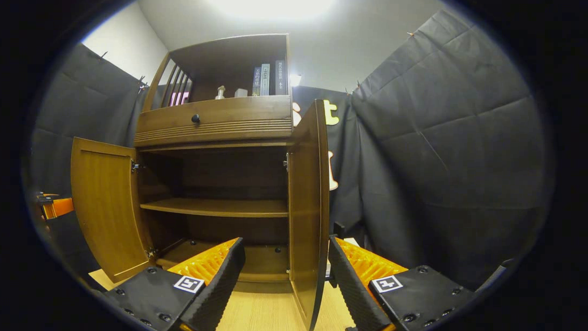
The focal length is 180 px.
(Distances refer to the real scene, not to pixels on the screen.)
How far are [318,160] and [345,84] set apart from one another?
167.5 cm

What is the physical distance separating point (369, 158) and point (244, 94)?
899 mm

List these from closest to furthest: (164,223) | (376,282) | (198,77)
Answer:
1. (376,282)
2. (164,223)
3. (198,77)

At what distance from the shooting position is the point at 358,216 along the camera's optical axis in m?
1.15

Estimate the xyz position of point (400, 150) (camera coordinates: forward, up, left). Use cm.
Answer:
(80.0, 9.1, -57.0)

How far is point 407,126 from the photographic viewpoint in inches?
28.94

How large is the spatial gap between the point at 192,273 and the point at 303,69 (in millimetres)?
1706

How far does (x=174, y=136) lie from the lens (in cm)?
43.0

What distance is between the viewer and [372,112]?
3.516ft

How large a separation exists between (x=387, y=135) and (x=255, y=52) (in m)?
0.88

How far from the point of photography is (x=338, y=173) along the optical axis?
1268mm

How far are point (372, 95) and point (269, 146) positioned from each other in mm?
990

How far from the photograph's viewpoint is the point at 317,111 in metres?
0.19

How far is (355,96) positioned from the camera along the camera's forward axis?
4.296 feet

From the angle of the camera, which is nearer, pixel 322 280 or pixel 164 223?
pixel 322 280

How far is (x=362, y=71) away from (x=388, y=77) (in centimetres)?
64.1

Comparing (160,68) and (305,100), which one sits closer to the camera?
(160,68)

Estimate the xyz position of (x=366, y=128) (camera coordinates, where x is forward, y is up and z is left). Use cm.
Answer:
(116.1, 31.0, -53.4)

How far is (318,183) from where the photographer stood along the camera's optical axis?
19.4 centimetres

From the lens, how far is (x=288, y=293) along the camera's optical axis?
47.5cm

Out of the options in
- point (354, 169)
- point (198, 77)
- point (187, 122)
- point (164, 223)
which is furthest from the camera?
point (354, 169)

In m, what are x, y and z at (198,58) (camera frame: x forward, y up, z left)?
(0.620, 0.626, 0.482)

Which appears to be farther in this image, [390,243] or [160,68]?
[390,243]
